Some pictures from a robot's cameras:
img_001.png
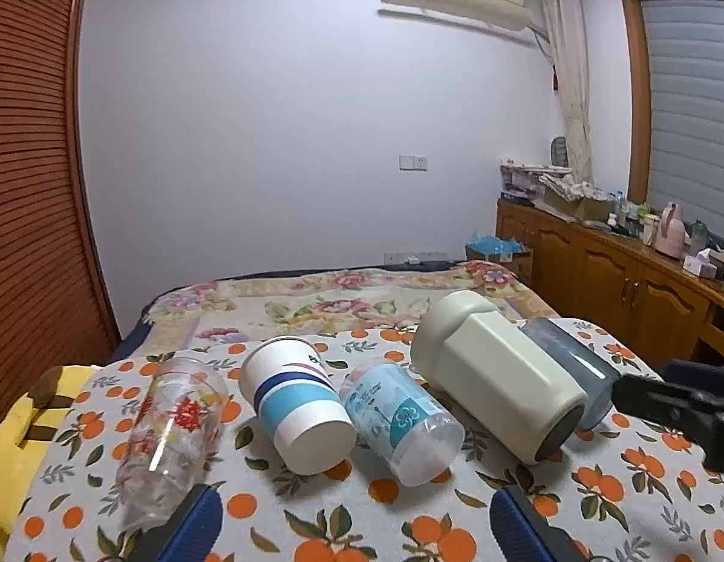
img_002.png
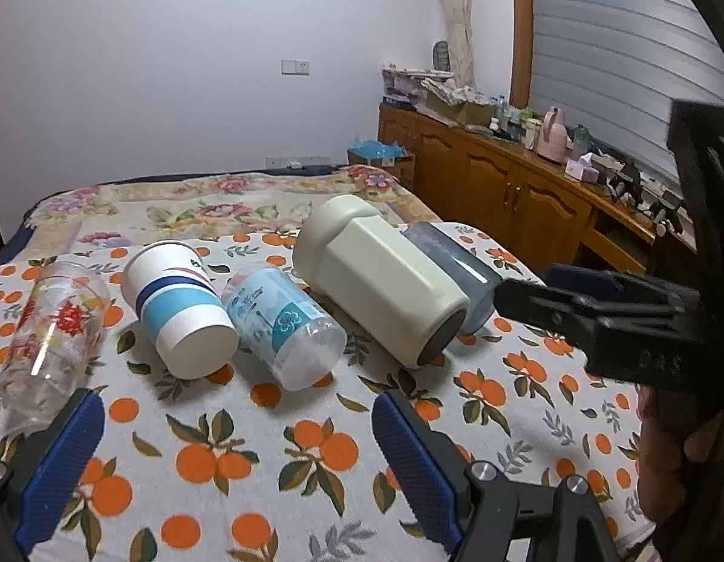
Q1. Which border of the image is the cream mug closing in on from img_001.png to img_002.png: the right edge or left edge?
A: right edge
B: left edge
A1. B

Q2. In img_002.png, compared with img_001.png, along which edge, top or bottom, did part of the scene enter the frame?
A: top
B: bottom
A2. B

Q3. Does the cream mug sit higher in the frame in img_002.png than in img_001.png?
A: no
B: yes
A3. B

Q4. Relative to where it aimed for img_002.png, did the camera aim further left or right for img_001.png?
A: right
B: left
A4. B

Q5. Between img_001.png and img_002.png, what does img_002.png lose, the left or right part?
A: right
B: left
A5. B

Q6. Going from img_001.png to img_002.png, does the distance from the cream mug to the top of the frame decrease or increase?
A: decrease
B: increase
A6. A

